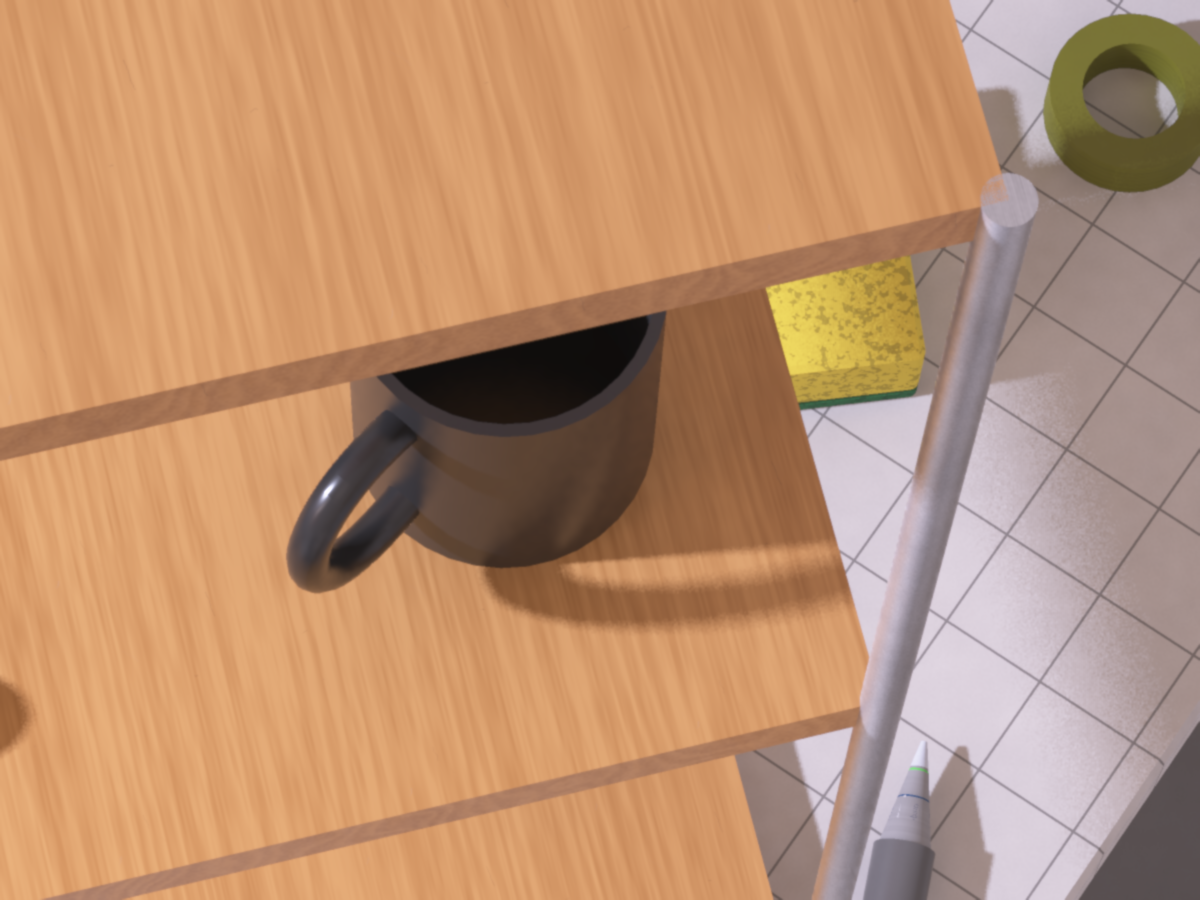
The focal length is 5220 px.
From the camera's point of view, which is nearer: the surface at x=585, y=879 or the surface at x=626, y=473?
The surface at x=626, y=473

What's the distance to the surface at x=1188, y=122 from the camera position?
1.61 m

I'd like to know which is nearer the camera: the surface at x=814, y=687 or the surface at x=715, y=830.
The surface at x=814, y=687

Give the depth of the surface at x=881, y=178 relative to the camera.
0.94 m

